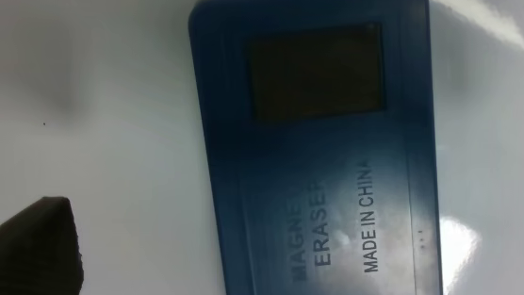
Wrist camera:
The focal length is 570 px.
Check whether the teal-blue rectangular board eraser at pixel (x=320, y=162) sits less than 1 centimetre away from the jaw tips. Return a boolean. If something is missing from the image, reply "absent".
false
